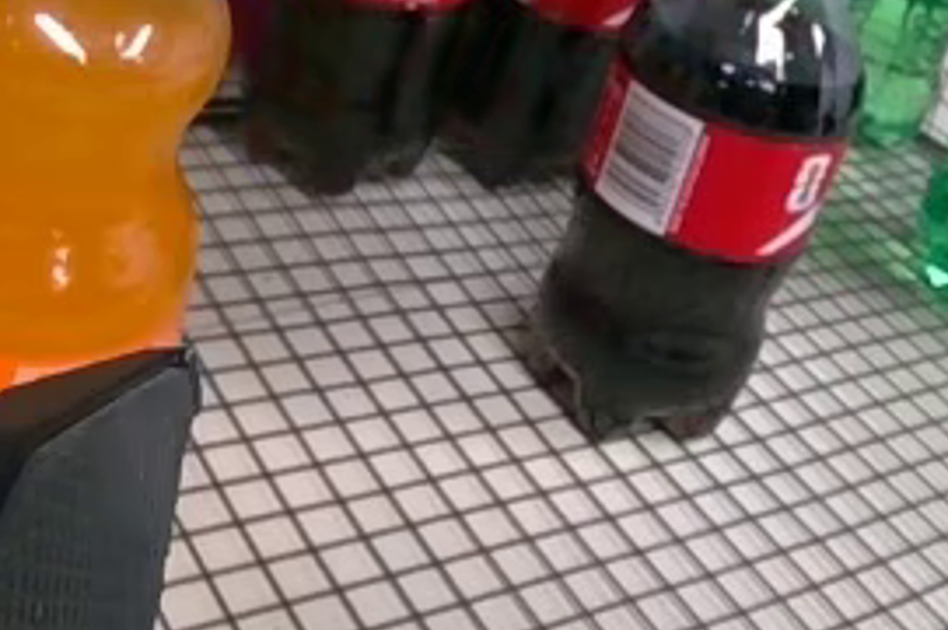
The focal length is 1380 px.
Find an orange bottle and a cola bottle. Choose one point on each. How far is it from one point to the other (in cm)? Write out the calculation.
Orange bottle: pixel (43, 22), depth ≈ 20.5 cm
Cola bottle: pixel (729, 106), depth ≈ 30.7 cm
Difference across the image ≈ 11.6 cm
Depth difference = 30.7 − 20.5 = 10.2 cm
Straight-line distance = √(difference across the image² + depth difference²) = √(11.6² + 10.2²) = 15.4 cm
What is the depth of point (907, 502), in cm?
37.1
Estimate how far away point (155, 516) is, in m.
0.093
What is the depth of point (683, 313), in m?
0.332
